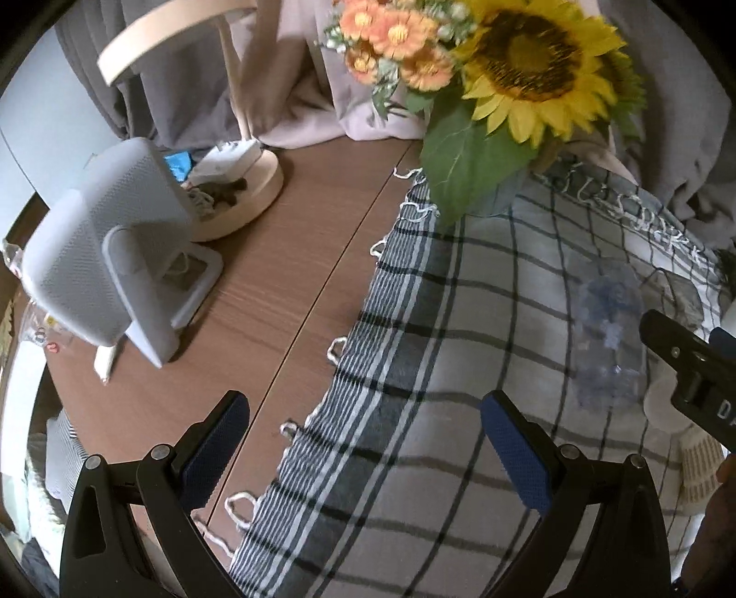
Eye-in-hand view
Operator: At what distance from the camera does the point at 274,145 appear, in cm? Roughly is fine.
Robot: 39 centimeters
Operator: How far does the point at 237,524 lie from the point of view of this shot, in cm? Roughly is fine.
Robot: 16 centimeters
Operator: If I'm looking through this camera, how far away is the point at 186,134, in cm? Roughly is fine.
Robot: 41 centimeters
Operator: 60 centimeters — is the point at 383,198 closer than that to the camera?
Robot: Yes
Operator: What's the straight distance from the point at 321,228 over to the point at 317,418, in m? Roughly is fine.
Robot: 0.20 meters
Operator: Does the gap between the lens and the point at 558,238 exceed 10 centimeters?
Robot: Yes
